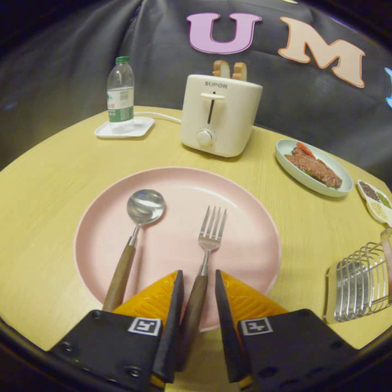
Q: What's the range from the camera to the fork seen at (206, 256) in cm? Just the number.
A: 16.4
Q: Which is nearer to us in this shot, the spoon seen at (124, 264) or the pink plate seen at (244, 256)?
A: spoon
Q: How far back from the lens is the spot at (86, 180) in cm? Just the number.
A: 25.3
Q: Depth of the spot at (138, 166) from the viewer in cm? Just the number.
A: 28.8
